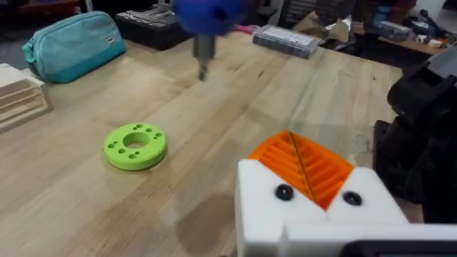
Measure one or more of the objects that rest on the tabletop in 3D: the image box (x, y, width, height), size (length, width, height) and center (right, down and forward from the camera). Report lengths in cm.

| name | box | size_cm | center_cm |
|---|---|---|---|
| green plastic ring | [104, 124, 63, 47] | [8.5, 8.3, 2.1] | [-13.6, 2.9, 38.5] |

